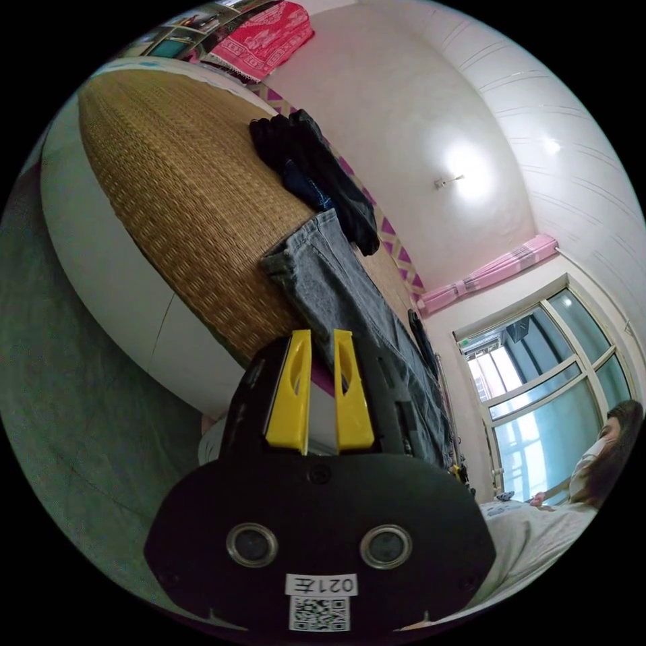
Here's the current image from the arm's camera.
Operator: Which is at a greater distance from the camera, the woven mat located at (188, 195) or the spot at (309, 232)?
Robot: spot at (309, 232)
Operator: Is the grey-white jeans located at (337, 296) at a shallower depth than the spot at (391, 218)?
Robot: Yes
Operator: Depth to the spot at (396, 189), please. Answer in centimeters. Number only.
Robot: 195
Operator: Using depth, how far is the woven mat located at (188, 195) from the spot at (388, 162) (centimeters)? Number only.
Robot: 259
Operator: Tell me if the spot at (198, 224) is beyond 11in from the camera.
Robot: No
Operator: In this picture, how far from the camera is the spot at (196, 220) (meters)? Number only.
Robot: 0.15
